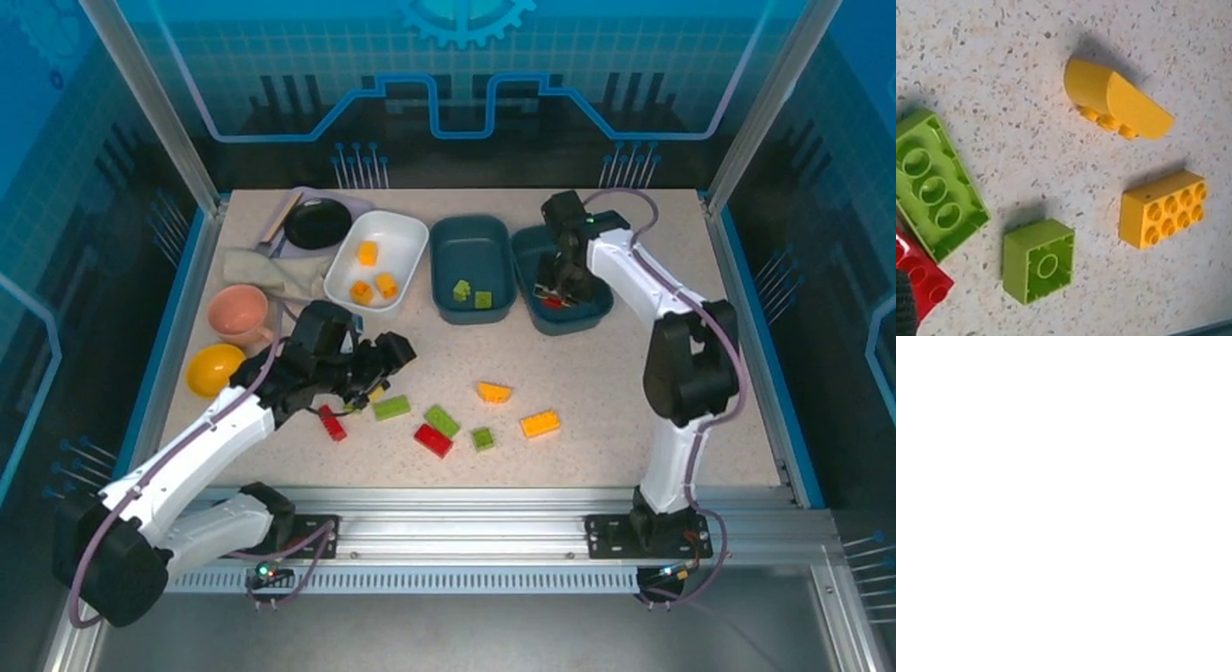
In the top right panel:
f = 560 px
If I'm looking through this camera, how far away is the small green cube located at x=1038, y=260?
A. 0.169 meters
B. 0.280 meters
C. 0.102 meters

B

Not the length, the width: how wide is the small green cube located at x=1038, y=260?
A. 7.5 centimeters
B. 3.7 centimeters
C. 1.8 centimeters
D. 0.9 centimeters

B

